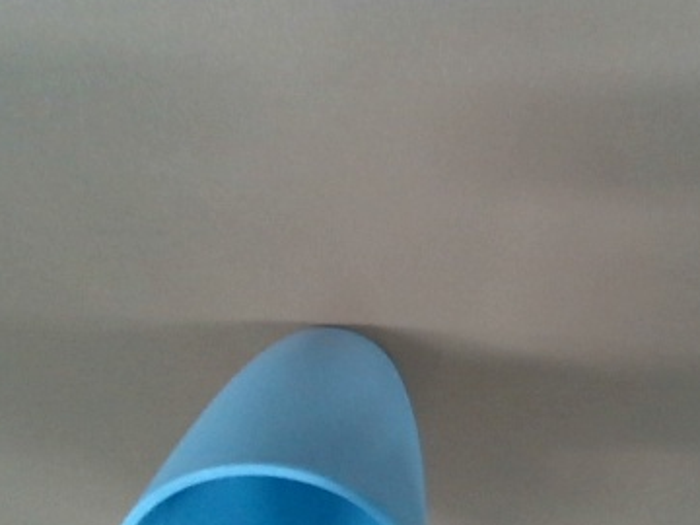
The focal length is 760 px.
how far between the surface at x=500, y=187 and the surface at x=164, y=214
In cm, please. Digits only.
11.4
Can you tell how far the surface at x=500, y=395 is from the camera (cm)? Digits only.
27.0
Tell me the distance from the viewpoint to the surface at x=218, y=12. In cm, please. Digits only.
24.2
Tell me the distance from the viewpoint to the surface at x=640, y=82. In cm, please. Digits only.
22.6
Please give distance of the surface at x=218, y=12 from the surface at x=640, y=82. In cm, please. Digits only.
13.1
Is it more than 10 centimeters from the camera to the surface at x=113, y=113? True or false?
true
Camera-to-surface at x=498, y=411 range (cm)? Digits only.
27.2
